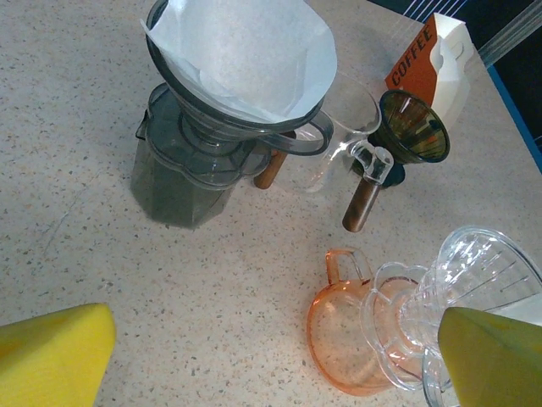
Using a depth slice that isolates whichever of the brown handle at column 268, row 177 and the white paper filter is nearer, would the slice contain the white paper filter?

yes

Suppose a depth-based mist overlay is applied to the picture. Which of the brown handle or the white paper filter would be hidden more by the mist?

the brown handle

